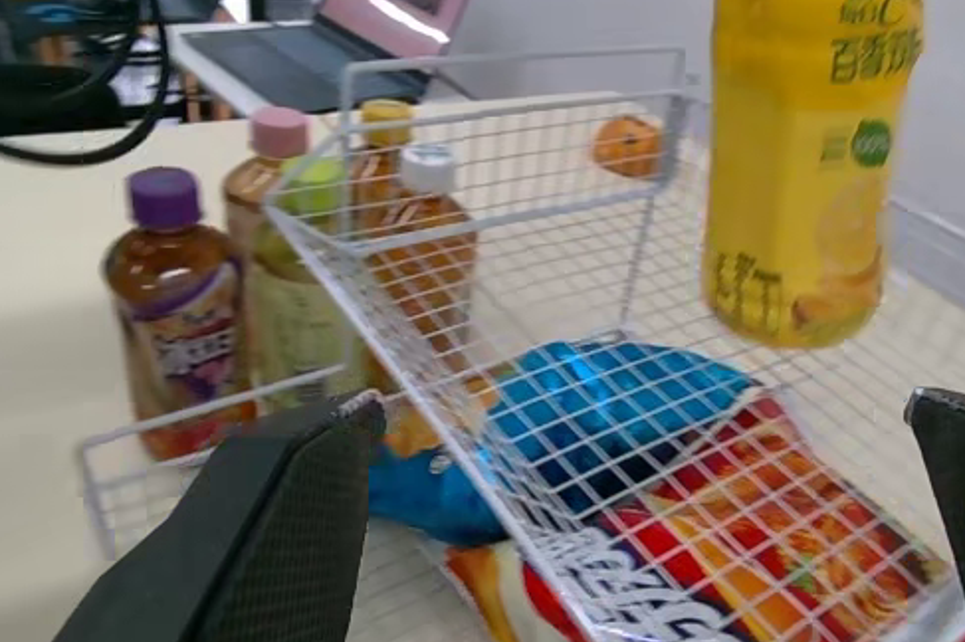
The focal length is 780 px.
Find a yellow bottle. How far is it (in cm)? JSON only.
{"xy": [817, 12], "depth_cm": 21.0}
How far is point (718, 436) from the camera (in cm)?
37.8
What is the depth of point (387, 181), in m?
0.404
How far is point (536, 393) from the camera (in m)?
0.355
